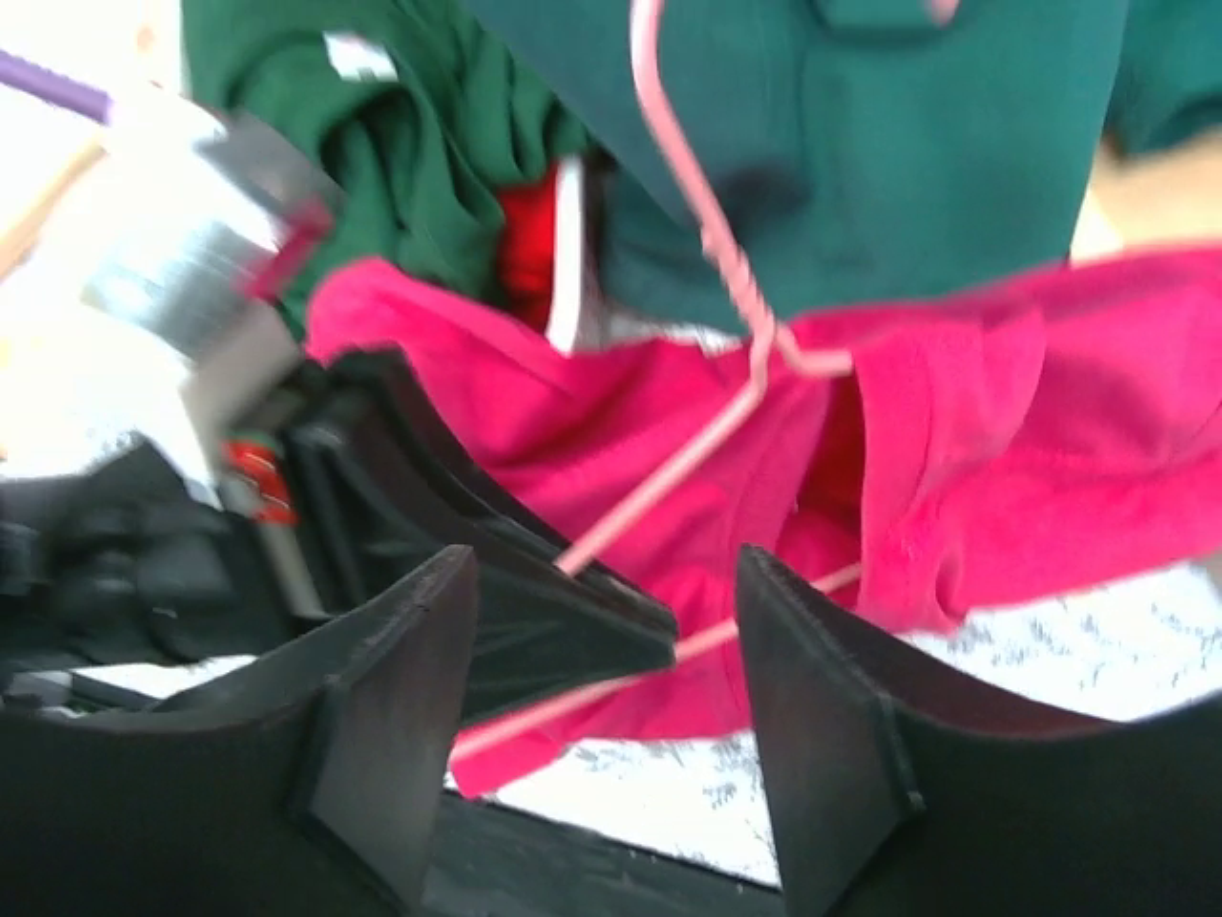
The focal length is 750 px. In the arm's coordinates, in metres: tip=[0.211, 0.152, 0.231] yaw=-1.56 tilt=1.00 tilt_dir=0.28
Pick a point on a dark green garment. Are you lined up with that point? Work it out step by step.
Dark green garment: pixel (888, 153)
Where the gripper would land, going straight down: (788, 542)
Error right in the image ≈ 0.050 m
Error up in the image ≈ 0.157 m
Image right, in the arm's axes = (cos(yaw), sin(yaw)) = (cos(-1.56), sin(-1.56)) = (0.011, -1.000)
Image up, in the arm's axes = (-sin(yaw), cos(yaw)) = (1.000, 0.011)
Move = error right × image right + error up × image up = 0.050 × (0.011, -1.000) + 0.157 × (1.000, 0.011) = (0.158, -0.048) m
Goal = tip + move = (0.211, 0.152) + (0.158, -0.048) = (0.369, 0.104) m
Distance to move = √(0.158² + (-0.048)²) = 0.165 m
Lined up (within 0.02 m)? 0.165 ≥ 0.02, so no
